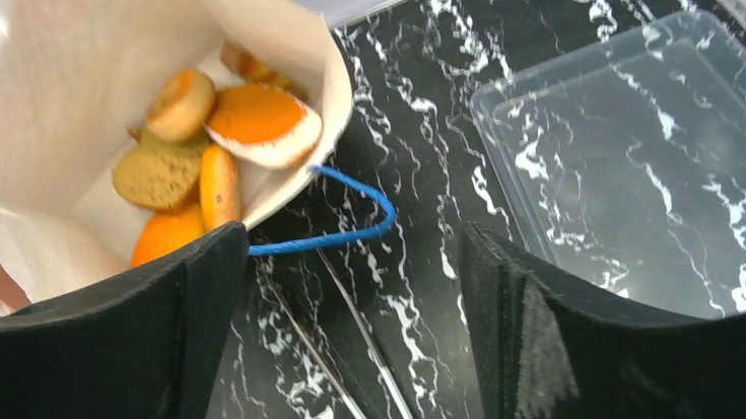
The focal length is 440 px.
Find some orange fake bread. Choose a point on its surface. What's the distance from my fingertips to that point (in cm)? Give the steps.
Where the fingertips would meet: pixel (350, 230), depth ≈ 14.9 cm
Orange fake bread: pixel (262, 125), depth ≈ 40.0 cm
Forward = object depth - fingertip depth = 40.0 - 14.9 = 25.1 cm
Right of the fingertips ≈ -9.4 cm
Down from the fingertips ≈ -6.7 cm
Total distance = √(forward² + right² + down²) = √(25.1² + (-9.4)² + (-6.7)²) = 27.6 cm
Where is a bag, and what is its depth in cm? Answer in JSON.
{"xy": [88, 13], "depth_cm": 38.5}
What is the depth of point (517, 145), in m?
0.442
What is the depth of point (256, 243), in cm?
48.5
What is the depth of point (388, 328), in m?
0.403
